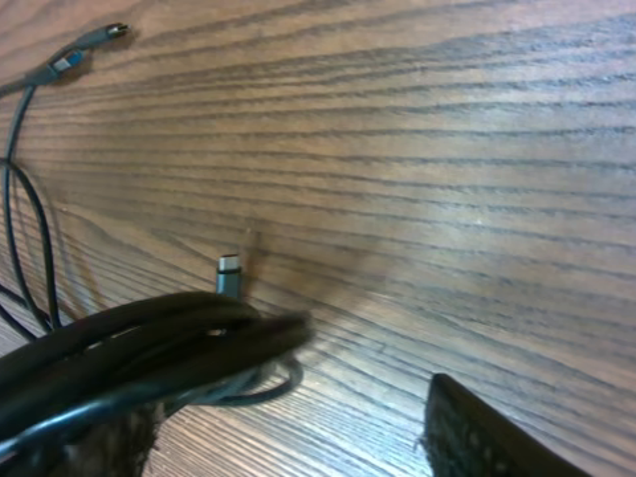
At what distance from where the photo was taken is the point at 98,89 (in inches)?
9.24

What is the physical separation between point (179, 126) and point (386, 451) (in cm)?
18.0

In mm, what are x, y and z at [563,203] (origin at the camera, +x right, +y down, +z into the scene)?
(83, -12, 149)

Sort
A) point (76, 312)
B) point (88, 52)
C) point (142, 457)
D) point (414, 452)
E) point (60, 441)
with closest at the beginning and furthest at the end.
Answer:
point (60, 441) → point (142, 457) → point (414, 452) → point (88, 52) → point (76, 312)

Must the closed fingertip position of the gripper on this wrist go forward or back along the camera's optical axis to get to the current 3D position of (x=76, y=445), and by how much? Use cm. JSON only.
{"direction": "back", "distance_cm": 3.3}

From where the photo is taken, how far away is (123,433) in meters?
0.078

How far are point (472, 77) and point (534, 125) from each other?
0.027 m

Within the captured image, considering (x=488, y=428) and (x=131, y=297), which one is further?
(x=131, y=297)

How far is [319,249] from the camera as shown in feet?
0.616

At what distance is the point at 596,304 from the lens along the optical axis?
0.148 m

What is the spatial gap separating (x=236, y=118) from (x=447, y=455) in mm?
164

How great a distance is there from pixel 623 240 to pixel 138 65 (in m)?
0.228

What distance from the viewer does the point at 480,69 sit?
0.155 meters

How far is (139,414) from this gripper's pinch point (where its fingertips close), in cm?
3.3

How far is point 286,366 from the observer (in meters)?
0.200

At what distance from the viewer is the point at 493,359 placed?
163mm

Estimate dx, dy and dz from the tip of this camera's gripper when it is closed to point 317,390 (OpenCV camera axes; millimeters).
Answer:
(4, 34, 100)

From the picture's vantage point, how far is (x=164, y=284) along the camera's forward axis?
0.227 m

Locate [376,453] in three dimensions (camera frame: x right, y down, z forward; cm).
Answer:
(2.5, 9.3, 18.6)

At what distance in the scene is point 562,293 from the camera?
151 millimetres

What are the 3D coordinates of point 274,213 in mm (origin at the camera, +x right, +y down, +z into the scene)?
(-20, -11, 195)

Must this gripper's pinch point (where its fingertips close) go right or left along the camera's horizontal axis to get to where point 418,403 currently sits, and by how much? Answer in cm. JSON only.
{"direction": "right", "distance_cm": 4.5}

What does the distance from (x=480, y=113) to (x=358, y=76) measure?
4.9 cm

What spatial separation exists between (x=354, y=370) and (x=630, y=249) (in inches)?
4.31

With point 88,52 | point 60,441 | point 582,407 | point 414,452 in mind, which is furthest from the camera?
point 88,52

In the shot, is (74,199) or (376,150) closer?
(376,150)
